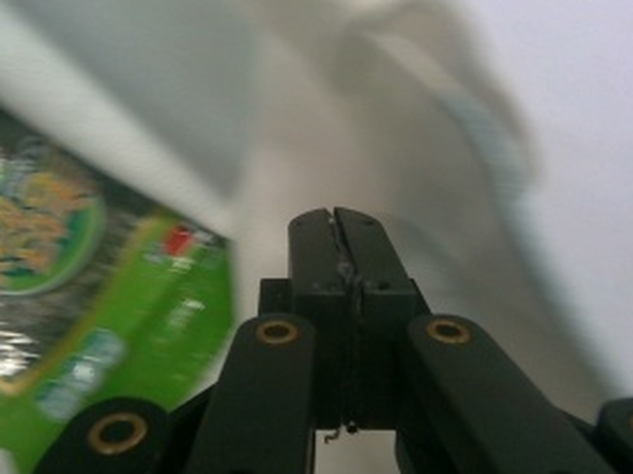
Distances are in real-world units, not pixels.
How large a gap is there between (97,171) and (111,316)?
0.05 meters

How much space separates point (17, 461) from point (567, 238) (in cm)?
19.7

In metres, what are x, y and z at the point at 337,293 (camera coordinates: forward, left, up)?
(0.081, -0.003, -0.009)

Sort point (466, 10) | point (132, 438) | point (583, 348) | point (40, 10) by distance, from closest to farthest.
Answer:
point (132, 438) → point (40, 10) → point (583, 348) → point (466, 10)

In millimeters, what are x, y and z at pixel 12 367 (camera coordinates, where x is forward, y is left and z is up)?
(147, 92, -39)

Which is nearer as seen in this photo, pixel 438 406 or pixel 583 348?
pixel 438 406

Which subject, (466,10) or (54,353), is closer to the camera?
(54,353)

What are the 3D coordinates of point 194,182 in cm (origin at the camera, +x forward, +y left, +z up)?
(15.9, 3.9, 1.8)

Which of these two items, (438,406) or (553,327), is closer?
(438,406)

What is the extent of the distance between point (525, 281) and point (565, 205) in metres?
0.04

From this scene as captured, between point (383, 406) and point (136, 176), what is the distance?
11.3 centimetres

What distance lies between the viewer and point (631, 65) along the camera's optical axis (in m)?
0.22

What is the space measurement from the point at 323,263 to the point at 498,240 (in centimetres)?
11.9

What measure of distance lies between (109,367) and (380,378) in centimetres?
10.0

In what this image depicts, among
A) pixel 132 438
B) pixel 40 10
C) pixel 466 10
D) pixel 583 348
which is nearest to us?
pixel 132 438

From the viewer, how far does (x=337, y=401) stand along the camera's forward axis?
8.2 cm

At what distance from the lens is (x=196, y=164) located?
15.8 cm

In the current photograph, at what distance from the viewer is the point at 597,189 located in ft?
0.65

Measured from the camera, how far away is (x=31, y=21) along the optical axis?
13.8 cm

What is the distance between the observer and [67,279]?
0.16 meters

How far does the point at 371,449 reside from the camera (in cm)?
16.1

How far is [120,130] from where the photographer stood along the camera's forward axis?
15.2 centimetres

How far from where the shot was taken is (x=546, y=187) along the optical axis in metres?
0.20
